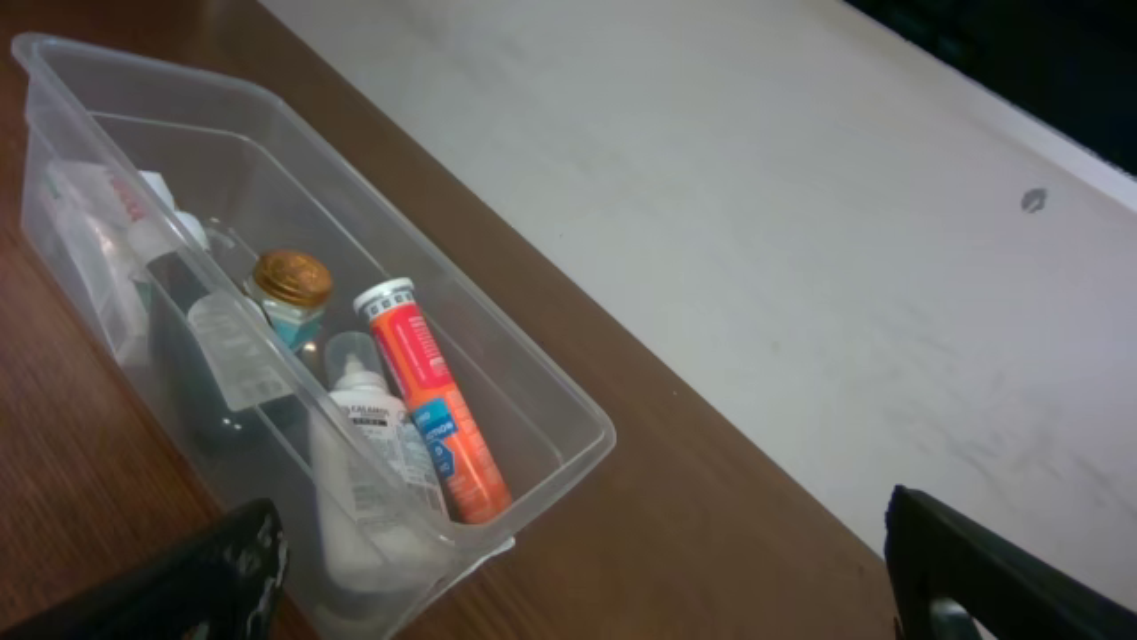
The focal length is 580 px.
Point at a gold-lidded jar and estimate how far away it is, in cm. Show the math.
Position in the image: (290, 278)
Edges: (268, 252), (319, 325)
Size in pixels = sqrt((319 - 268)^2 + (325 - 252)^2) = 89 px
Actual size ≈ 4.9 cm
Distance = focal length * actual size / size in pixels = 580 * 4.9 / 89 = 31.9 cm
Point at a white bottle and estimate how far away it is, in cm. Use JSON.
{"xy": [373, 408], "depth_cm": 29.7}
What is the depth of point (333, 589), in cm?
23.4
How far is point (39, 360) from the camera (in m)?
0.258
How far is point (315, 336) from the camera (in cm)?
33.7
